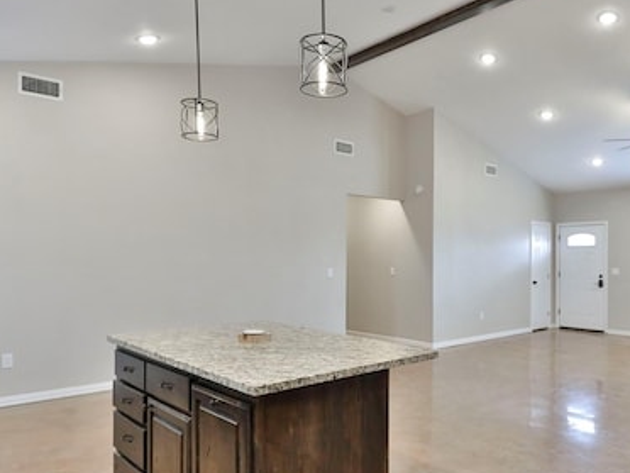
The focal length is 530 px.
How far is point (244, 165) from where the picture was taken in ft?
20.7

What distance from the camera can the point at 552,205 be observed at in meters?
9.41

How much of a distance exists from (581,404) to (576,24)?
3550 mm

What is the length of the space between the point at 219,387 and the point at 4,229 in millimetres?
3921

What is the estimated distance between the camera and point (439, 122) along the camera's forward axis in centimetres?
745

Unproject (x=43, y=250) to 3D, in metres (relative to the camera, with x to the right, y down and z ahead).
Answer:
(-2.42, 0.14, 5.33)

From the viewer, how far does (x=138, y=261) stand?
5737 millimetres

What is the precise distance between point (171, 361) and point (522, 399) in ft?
12.0

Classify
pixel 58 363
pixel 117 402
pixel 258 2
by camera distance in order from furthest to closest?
pixel 58 363, pixel 258 2, pixel 117 402

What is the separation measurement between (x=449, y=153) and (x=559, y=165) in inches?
79.6

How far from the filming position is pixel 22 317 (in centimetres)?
524

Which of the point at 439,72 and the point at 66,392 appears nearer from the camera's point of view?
the point at 66,392

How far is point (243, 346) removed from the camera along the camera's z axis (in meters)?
2.54

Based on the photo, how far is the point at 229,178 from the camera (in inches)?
245

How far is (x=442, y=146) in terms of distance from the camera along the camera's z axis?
294 inches

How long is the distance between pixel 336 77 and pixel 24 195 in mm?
3695

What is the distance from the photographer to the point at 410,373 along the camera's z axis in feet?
19.4

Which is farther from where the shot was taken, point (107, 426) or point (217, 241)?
point (217, 241)

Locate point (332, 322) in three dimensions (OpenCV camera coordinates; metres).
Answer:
(0.26, 1.13, 6.90)

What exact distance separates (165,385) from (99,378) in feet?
11.5

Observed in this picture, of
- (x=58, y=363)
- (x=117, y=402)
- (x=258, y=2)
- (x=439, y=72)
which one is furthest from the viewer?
(x=439, y=72)

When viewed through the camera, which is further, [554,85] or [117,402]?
[554,85]

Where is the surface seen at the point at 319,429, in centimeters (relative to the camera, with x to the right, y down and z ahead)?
(2, 73, 201)
